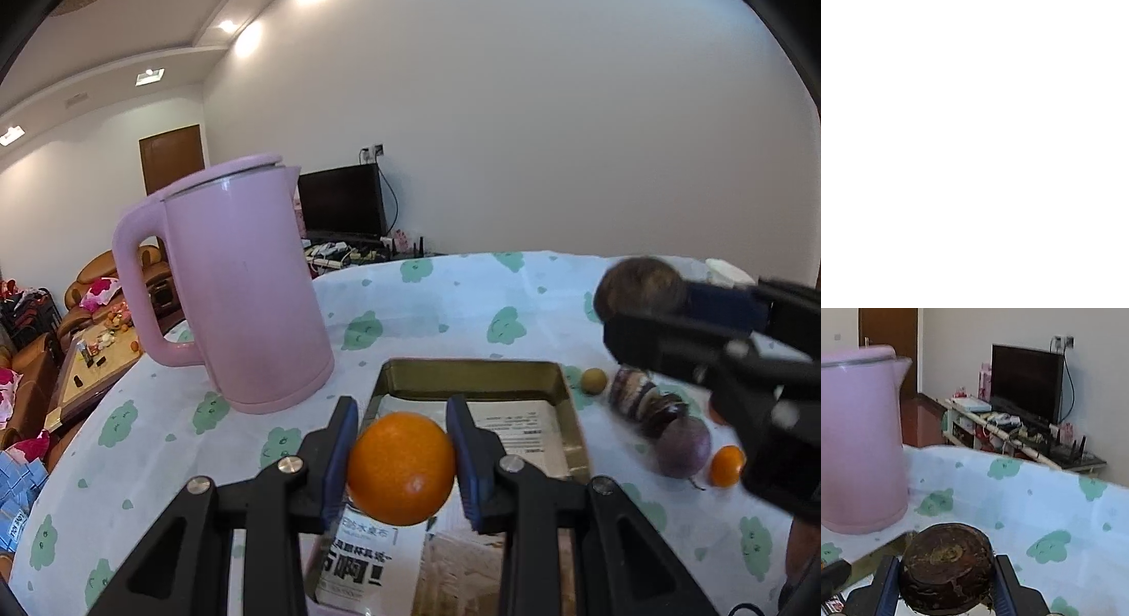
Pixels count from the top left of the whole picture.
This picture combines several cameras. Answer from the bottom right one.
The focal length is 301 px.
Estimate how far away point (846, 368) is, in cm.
29.5
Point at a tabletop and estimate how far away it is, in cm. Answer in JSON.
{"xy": [1086, 520], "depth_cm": 36.7}
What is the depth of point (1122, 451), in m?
1.362
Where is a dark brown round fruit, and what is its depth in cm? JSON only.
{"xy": [946, 569], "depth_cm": 10.5}
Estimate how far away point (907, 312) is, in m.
3.810
